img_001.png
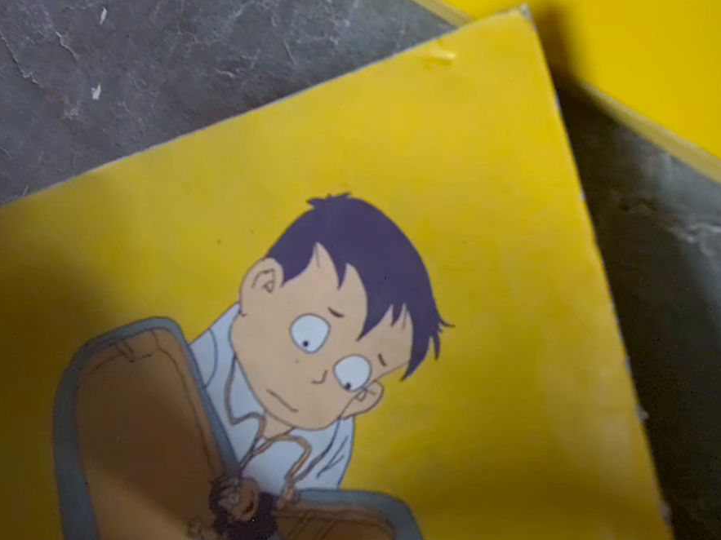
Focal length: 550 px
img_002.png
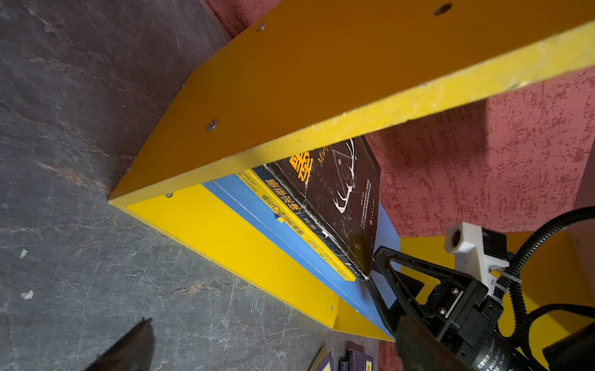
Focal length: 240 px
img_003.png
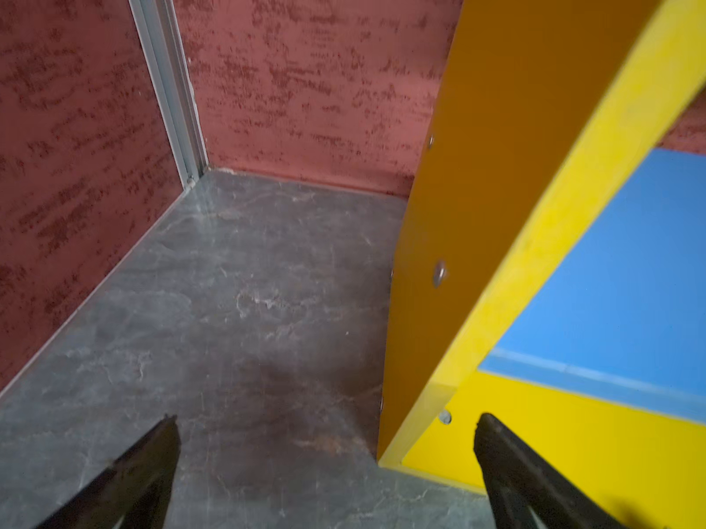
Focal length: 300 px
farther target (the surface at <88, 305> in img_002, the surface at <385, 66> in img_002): surface at <88, 305> in img_002
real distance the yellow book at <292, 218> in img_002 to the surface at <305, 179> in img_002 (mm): 31
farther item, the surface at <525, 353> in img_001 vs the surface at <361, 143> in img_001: surface at <361, 143> in img_001
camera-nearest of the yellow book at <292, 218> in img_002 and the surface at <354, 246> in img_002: yellow book at <292, 218> in img_002
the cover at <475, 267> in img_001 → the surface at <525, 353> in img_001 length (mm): 17
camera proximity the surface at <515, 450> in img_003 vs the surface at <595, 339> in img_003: surface at <515, 450> in img_003
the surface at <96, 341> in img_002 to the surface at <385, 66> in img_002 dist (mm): 282
